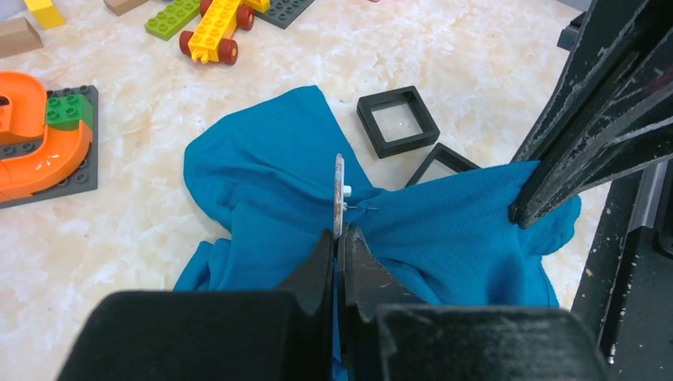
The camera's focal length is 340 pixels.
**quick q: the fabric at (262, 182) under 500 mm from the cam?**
Yep

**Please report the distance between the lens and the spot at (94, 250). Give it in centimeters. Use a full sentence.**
Along the camera's viewing axis, the spot at (94, 250) is 29.9 cm out.

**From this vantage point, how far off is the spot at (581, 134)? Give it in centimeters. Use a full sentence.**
The camera is separated from the spot at (581, 134) by 10.8 cm.

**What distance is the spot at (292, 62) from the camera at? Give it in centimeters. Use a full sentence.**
Looking through the camera, the spot at (292, 62) is about 42.2 cm away.

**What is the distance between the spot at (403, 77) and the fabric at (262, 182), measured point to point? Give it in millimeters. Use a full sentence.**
The real-world distance between the spot at (403, 77) and the fabric at (262, 182) is approximately 225 mm.

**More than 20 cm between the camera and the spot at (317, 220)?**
Yep

